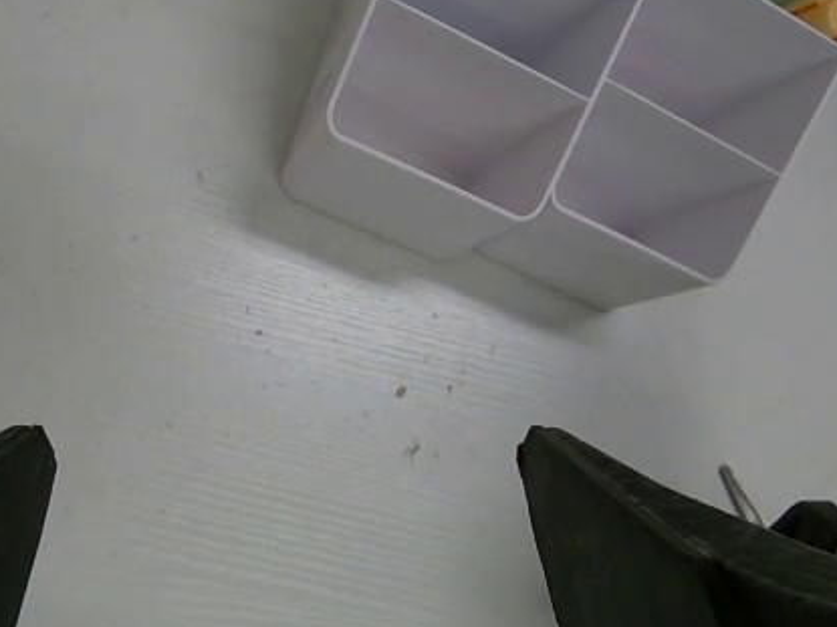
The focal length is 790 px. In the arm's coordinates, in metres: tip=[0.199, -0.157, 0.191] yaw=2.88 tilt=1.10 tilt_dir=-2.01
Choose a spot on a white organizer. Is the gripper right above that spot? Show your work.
White organizer: at (555, 93)
Where the gripper would land: (159, 474)
Offset right in the image ≈ 0.135 m
Offset up in the image ≈ 0.141 m
Image right, in the arm's axes = (cos(yaw), sin(yaw)) = (cos(2.88), sin(2.88)) = (-0.966, 0.259)
Image up, in the arm's axes = (-sin(yaw), cos(yaw)) = (-0.259, -0.966)
Move = offset right * image right + offset up * image up = 0.135 * (-0.966, 0.259) + 0.141 * (-0.259, -0.966) = (-0.167, -0.101) m
Target = tip + move = (0.199, -0.157) + (-0.167, -0.101) = (0.032, -0.258) m
Distance to move = sqrt((-0.167)^2 + (-0.101)^2) = 0.195 m
Lined up (within 0.02 m)? 0.195 >= 0.02, so no
